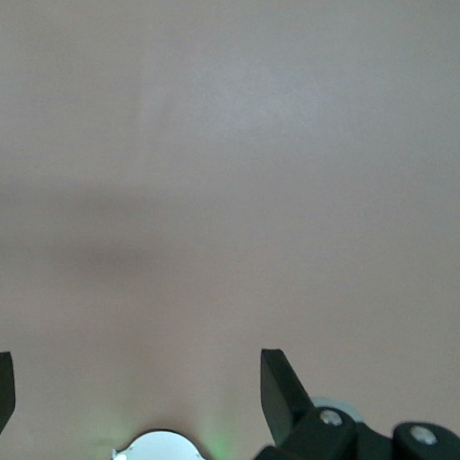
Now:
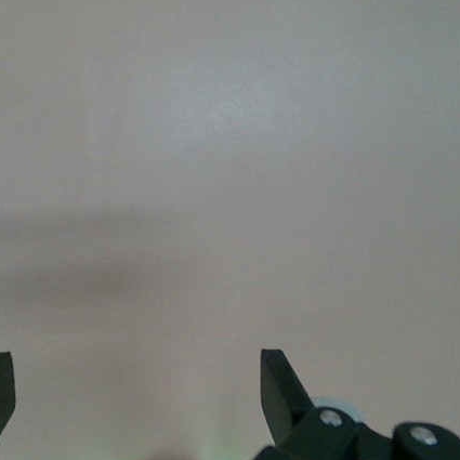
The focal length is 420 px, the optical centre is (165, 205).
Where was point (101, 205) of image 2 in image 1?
[143, 180]
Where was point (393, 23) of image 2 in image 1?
[446, 43]
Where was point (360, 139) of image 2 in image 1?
[397, 150]
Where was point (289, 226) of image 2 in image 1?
[316, 224]
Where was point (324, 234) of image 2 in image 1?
[348, 236]
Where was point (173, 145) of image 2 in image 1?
[219, 133]
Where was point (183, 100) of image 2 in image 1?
[234, 92]
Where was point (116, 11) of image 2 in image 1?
out of view
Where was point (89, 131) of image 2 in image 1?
[141, 110]
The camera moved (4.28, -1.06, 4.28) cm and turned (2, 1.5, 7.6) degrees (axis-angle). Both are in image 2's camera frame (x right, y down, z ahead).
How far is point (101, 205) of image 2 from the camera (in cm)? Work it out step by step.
In image 1: (143, 180)
Lens distortion: small
Corrected for the turn = (143, 180) rotated by (-2, -1.5, -7.6) degrees = (130, 198)
Shift in x = 130 - 101 = 29 px
Pixels from centre = 130 - 165 = -35 px
Depth = (focal length * move right - pixels from centre * move ahead) / shift = (420 * 4.28 - (-35) * 4.28) / 29 = (1797.6 - (-149.8)) / 29 = 1947.4 / 29 = 67.2 cm
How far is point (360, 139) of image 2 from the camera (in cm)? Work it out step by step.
In image 1: (397, 150)
Lens distortion: small
Corrected for the turn = (397, 150) rotated by (-2, -1.5, -7.6) degrees = (374, 137)
Shift in x = 374 - 360 = 14 px
Pixels from centre = 374 - 165 = 209 px
Depth = (focal length * move right - pixels from centre * move ahead) / shift = (420 * 4.28 - 209 * 4.28) / 14 = (1797.6 - 894.52) / 14 = 903.08 / 14 = 64.5 cm
